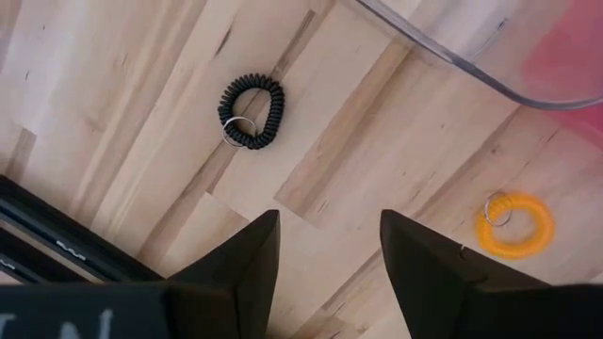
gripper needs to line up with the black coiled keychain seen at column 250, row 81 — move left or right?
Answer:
left
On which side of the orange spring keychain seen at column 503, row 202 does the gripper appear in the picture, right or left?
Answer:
left
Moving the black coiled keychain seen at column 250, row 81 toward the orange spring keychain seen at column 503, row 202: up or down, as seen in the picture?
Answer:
down
